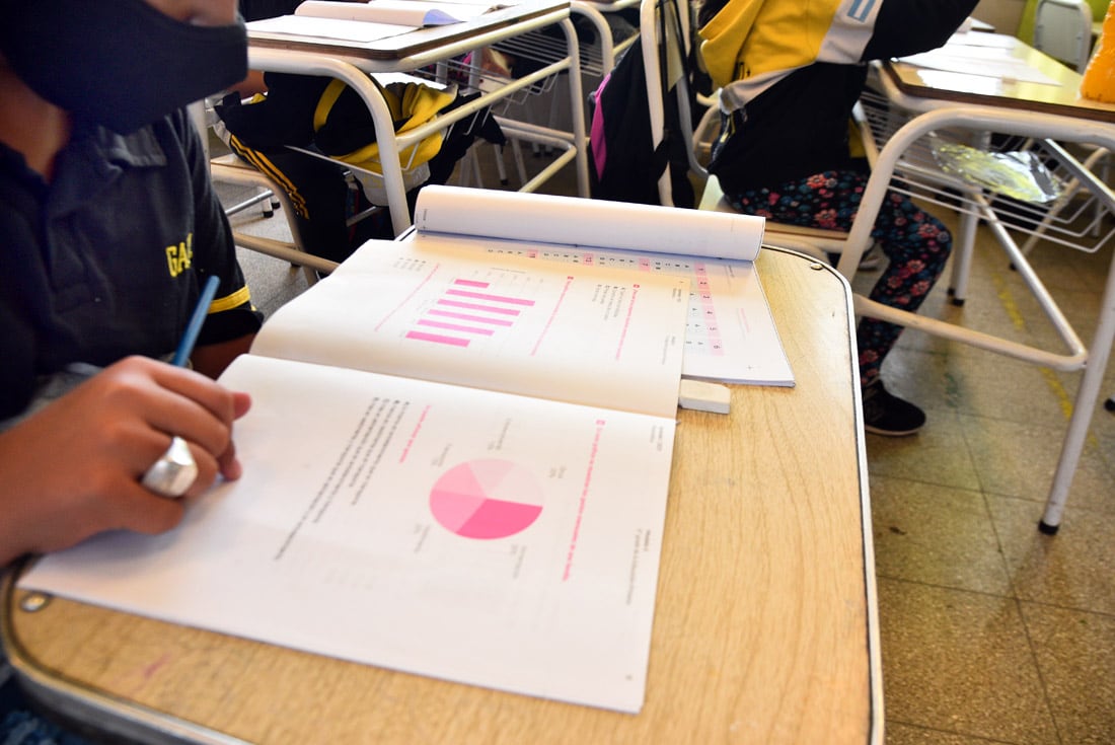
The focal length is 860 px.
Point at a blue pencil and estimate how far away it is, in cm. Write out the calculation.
Pixel: (196, 323)
Opposite edges: (176, 366), (215, 277)
Size in pixels = sqrt((215 - 176)**2 + (366 - 277)**2) = 97 px
True size ~ 5.5 cm
Distance from the camera = focal length * true size / size in pixels = 860 * 5.5 / 97 = 48.8 cm
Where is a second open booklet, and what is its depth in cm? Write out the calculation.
Pixel: (433, 476)
Opposite edges: (20, 582), (672, 403)
Size in pixels = sqrt((672 - 20)**2 + (582 - 403)**2) = 676 px
True size ~ 35.5 cm
Distance from the camera = focal length * true size / size in pixels = 860 * 35.5 / 676 = 45.2 cm
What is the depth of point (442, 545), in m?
0.424
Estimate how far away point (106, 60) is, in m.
0.471
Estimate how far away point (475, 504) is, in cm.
44.3
